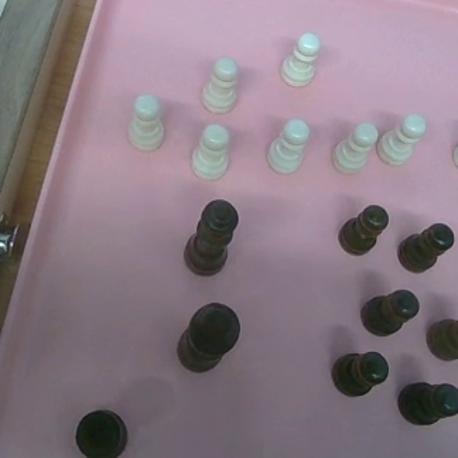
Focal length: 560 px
End effector frame, image vertical: up or down toward the pink tray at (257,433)? Reply in plain English.
It has to go down to point at the pink tray.

Along the gripper's pointing direction, how far is the fingertip plane from the pink tray in centimeters? Reply in plain English.
Close to 6.8 centimeters.

To grab the pink tray, do I steer left or right? Reply in plain English.
I'm going with right.

